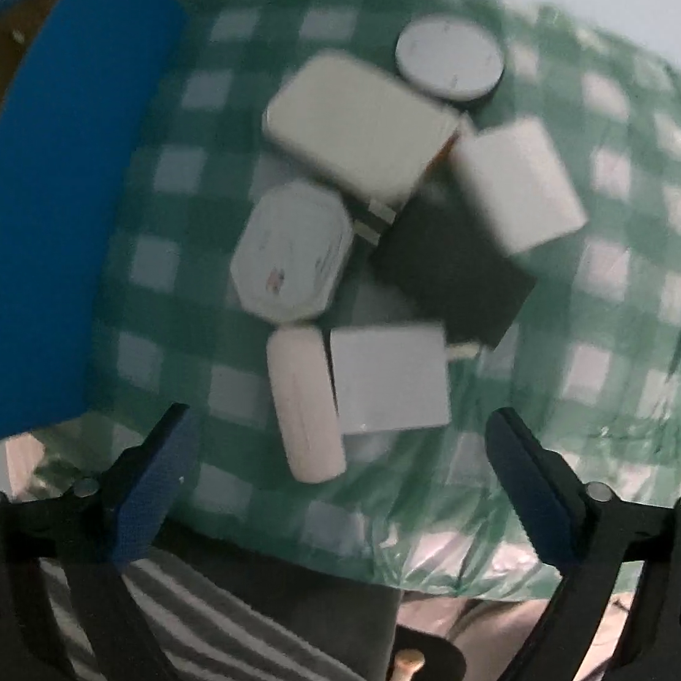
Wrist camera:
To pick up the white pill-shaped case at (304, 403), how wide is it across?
26 mm
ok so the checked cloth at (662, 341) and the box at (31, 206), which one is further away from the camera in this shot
the checked cloth
